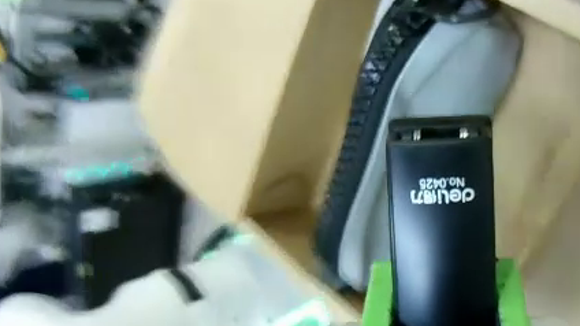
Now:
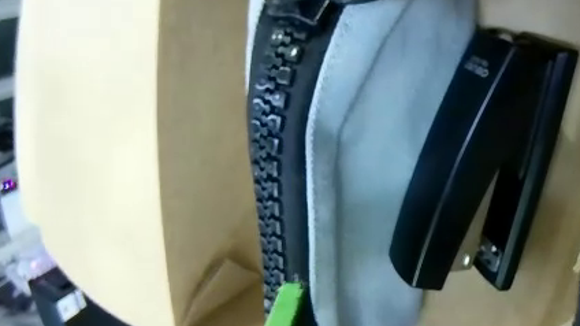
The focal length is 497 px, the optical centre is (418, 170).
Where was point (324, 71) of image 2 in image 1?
[413, 57]
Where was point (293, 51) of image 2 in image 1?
[399, 40]
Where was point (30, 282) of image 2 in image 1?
[72, 189]
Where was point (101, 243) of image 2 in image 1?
[208, 134]
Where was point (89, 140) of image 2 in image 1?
[230, 58]
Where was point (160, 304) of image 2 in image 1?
[235, 192]
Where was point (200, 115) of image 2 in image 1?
[317, 67]
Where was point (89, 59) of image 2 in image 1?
[252, 4]
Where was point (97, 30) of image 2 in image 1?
out of view
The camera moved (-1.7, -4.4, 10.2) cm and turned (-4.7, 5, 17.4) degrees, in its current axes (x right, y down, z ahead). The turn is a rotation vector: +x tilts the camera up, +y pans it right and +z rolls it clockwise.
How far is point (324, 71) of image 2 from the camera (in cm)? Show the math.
Match in image 1: (413, 57)
Lens distortion: small
With the camera's turn undone = (413, 57) rotated by (4.7, -5, -17.4) degrees = (329, 26)
Parallax in y = 26 − 71 = -45 px
Pixels from centre = 26 − 170 = -144 px
Depth = (focal length × move down − pixels from centre × move ahead) / parallax = (497 × (-4.4) − (-144) × 10.2) / (-45) = (-2186.8 − (-1468.8)) / (-45) = -718 / (-45) = 16.0 cm
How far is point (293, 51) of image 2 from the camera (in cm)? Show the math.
Match in image 1: (399, 40)
Lens distortion: small
With the camera's turn undone = (399, 40) rotated by (4.7, -5, -17.4) degrees = (309, 13)
Parallax in y = 13 − 51 = -38 px
Pixels from centre = 13 − 170 = -157 px
Depth = (focal length × move down − pixels from centre × move ahead) / parallax = (497 × (-4.4) − (-157) × 10.2) / (-38) = (-2186.8 − (-1601.4)) / (-38) = -585.4 / (-38) = 15.4 cm
